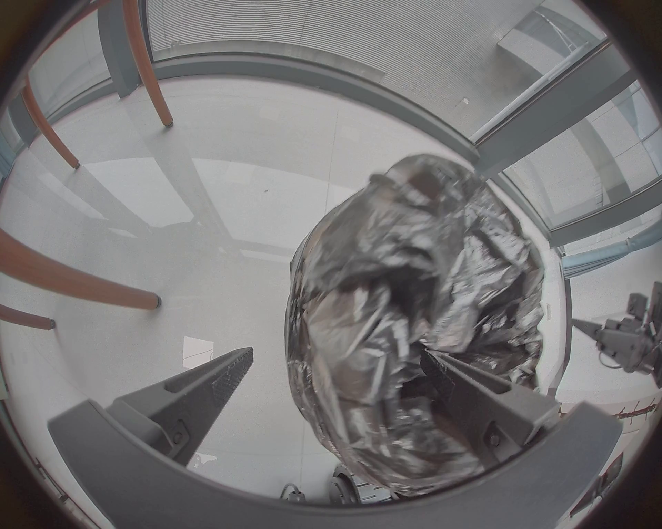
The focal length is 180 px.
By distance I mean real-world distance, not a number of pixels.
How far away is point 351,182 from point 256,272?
26.6cm

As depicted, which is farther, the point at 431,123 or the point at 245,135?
the point at 431,123

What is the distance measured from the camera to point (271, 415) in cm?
23.2

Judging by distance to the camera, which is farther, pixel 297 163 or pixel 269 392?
pixel 297 163

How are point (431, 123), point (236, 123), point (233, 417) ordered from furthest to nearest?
point (431, 123) → point (236, 123) → point (233, 417)

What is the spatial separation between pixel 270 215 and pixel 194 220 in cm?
13.5

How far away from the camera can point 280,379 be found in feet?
0.821

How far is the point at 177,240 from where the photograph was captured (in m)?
0.242

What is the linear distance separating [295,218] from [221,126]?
0.958 feet

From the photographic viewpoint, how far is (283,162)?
1.072 feet

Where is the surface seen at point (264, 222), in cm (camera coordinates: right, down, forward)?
(-11.3, -7.2, 29.2)

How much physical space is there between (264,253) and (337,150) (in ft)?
0.950

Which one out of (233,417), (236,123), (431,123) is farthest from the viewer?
(431,123)

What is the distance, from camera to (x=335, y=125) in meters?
0.395

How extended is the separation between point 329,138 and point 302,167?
0.414 feet

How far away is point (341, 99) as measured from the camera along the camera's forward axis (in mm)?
437

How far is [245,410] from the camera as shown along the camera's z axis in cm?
22.2

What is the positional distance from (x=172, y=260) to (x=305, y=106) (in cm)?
48.5

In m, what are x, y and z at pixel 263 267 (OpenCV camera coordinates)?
(-0.108, 0.004, 0.278)

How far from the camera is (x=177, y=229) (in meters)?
0.245

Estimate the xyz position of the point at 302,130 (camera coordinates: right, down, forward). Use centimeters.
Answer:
(-6.7, -31.4, 35.9)

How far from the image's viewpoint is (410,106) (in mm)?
473

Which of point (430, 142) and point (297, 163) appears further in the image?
point (430, 142)
